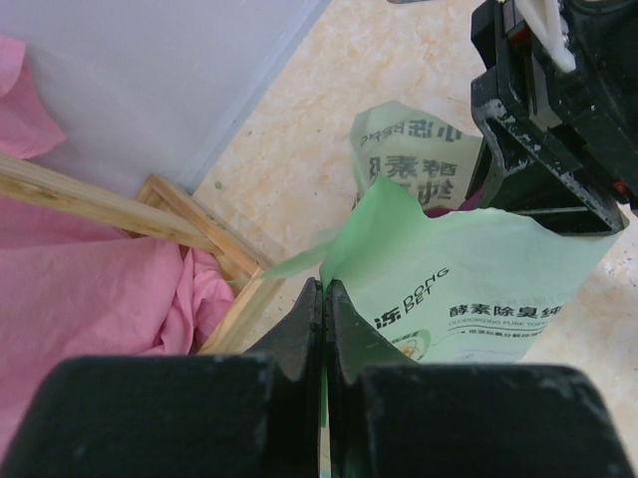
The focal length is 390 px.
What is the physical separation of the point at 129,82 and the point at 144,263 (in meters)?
0.213

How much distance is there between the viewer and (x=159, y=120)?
50.3 centimetres

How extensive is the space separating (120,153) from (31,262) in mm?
206

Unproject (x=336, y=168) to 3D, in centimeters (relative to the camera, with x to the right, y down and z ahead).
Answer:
(1.6, -9.2, 50.5)

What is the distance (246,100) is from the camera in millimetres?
573

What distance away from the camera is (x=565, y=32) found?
129 mm

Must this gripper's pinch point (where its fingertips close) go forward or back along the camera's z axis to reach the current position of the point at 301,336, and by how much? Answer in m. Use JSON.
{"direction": "back", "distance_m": 0.058}

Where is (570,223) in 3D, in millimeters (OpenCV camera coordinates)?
(120, -8, 188)

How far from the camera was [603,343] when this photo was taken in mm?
375

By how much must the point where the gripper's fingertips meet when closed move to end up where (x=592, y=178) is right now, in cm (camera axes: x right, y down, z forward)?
(11.2, -4.5, 1.3)

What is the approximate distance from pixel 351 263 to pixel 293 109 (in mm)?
433

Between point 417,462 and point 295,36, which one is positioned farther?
point 295,36

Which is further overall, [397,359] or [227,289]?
[227,289]

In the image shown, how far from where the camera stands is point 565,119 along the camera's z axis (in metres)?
0.125

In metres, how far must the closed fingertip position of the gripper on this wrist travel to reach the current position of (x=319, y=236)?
0.346

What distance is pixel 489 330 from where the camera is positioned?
0.793 feet

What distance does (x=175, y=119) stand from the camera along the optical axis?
1.712 ft

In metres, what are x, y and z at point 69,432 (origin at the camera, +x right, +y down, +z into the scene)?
(-0.020, 0.015, 0.030)

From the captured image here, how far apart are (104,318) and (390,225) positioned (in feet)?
1.236

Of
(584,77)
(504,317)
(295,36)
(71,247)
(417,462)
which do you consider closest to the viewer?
(417,462)

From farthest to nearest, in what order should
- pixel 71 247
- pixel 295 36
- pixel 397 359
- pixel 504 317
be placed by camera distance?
pixel 295 36, pixel 71 247, pixel 504 317, pixel 397 359

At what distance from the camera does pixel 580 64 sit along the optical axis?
0.126m

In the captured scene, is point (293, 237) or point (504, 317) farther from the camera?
point (293, 237)

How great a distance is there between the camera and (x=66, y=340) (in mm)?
374

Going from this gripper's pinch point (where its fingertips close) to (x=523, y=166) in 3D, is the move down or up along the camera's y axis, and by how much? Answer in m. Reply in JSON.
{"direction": "up", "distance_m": 0.050}

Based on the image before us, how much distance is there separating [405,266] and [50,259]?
332 mm

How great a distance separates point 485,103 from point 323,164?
0.383 metres
